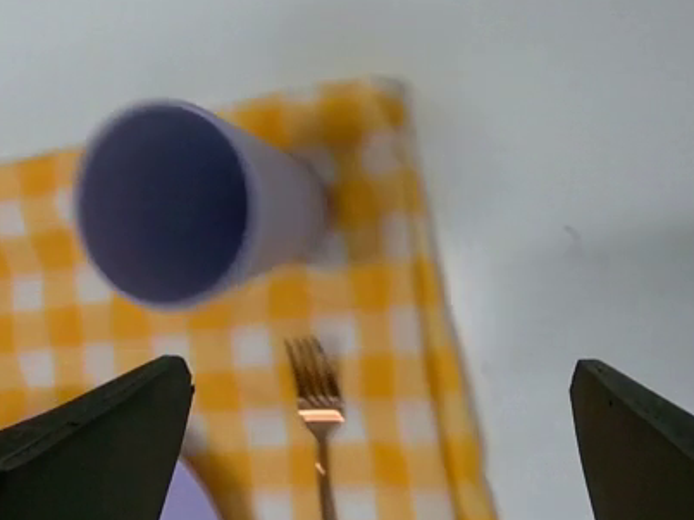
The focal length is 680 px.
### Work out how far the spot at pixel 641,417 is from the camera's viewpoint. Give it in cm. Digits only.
10.2

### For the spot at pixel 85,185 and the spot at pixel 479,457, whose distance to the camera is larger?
spot at pixel 479,457

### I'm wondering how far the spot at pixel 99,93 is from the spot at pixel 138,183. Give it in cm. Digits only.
15.8

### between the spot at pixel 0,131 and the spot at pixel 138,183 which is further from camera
spot at pixel 0,131

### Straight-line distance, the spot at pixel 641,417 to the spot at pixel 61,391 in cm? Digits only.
42.2

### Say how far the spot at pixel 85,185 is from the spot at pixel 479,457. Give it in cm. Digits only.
24.4

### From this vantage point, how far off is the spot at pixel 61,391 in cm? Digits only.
45.0

